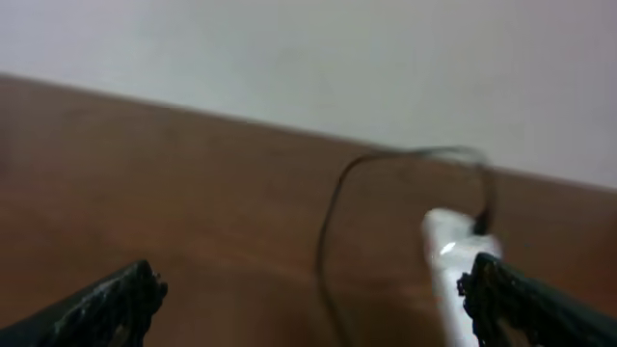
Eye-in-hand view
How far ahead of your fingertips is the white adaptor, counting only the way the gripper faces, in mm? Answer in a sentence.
In the pointing direction, the distance still to close between the jaws and the white adaptor is 210 millimeters.

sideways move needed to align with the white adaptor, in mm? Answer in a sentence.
To line the gripper up with the white adaptor, it needs to move 163 millimeters right.

